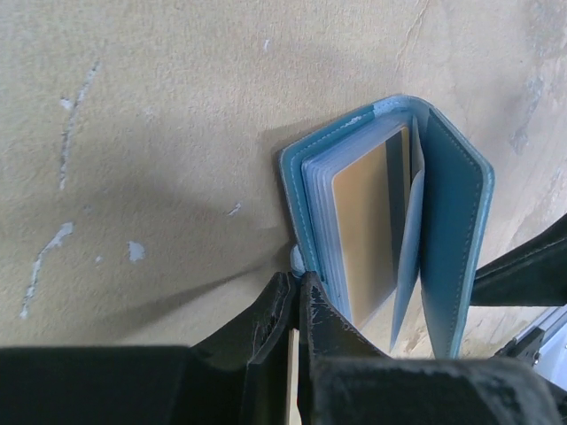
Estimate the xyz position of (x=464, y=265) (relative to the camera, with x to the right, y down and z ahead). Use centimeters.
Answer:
(6.1, 1.8, 12.3)

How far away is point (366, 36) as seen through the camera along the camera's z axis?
0.153 meters

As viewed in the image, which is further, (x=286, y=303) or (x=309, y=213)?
(x=309, y=213)

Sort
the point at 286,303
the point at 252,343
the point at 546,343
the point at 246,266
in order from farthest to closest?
1. the point at 546,343
2. the point at 246,266
3. the point at 286,303
4. the point at 252,343

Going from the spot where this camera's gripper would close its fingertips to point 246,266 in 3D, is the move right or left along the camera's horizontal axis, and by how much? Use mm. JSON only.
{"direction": "left", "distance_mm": 21}

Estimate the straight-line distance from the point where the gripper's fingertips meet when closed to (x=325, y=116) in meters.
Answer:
0.067

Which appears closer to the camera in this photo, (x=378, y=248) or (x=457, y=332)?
(x=457, y=332)

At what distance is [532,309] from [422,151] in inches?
16.01

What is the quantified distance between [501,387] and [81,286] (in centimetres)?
12.2

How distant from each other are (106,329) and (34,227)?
42mm

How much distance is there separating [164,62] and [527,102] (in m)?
0.253

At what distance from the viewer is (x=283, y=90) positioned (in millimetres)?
139

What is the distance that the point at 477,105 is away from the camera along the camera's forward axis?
0.715 ft

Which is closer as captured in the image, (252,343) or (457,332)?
(252,343)

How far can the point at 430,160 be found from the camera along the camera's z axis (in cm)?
14.8

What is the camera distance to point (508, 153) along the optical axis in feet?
0.862

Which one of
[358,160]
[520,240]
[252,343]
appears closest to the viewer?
[252,343]

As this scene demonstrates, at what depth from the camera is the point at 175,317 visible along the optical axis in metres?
0.144

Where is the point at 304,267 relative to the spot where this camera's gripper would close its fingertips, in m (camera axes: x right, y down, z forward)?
(0.003, -0.003, 0.014)

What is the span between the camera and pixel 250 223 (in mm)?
150

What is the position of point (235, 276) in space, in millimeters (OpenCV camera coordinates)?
(-19, 26, 154)

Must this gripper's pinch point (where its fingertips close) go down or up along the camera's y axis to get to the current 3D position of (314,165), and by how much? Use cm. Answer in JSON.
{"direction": "up", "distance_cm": 4.3}

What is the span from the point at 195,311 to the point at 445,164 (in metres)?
0.109

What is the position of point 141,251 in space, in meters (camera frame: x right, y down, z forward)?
(-0.046, 0.013, 0.129)

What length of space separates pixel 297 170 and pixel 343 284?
0.165 feet

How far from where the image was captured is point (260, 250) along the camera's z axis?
0.516 feet

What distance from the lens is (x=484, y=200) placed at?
110 mm
